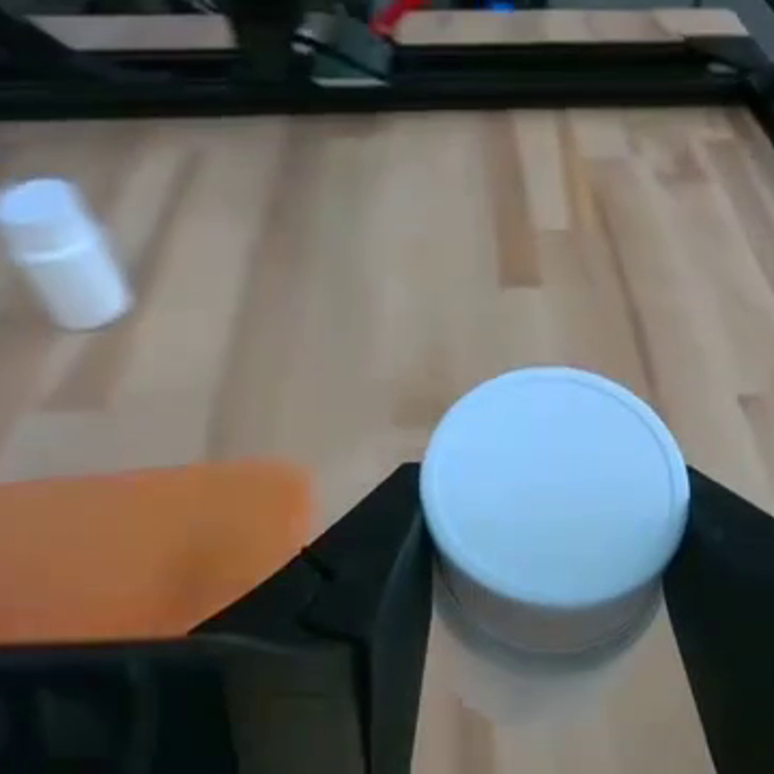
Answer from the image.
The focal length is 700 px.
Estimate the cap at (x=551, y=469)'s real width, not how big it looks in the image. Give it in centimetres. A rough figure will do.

3 centimetres

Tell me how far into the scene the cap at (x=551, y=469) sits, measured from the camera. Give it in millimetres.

92 millimetres

